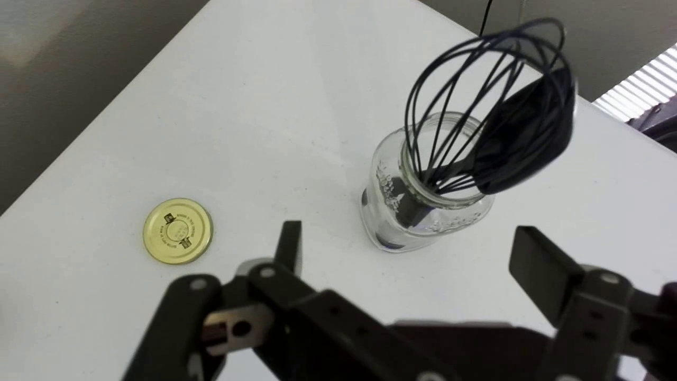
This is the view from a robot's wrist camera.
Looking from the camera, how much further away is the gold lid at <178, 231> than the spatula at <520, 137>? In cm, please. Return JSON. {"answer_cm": 16.0}
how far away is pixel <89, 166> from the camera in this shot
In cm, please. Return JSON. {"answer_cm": 40.4}
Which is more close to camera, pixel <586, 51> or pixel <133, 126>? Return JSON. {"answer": "pixel <133, 126>"}
